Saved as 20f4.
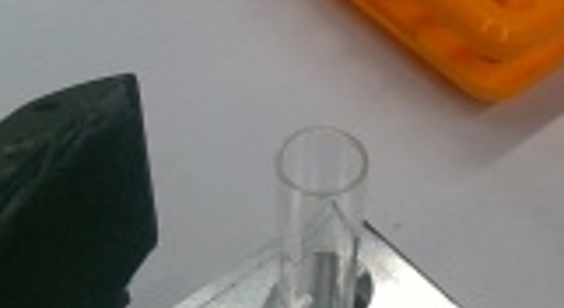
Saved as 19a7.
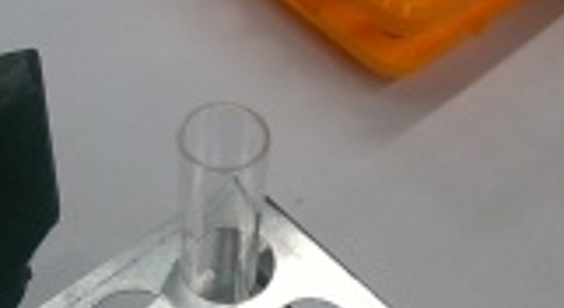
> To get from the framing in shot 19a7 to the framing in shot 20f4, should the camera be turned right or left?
left
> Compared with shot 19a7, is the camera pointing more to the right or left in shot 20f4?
left
